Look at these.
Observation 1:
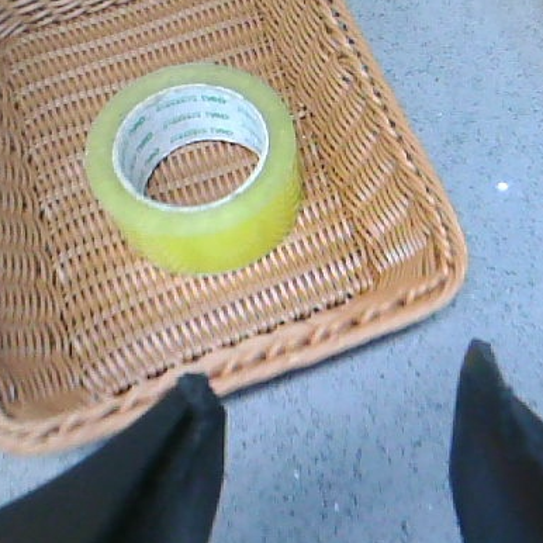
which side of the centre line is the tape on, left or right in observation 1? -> left
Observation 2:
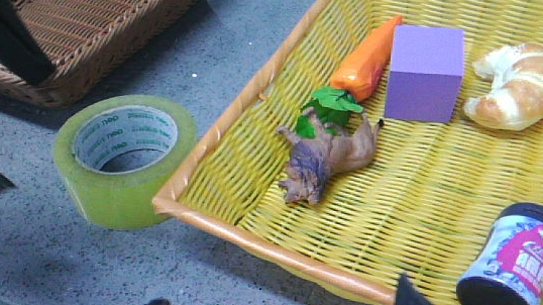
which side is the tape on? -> left
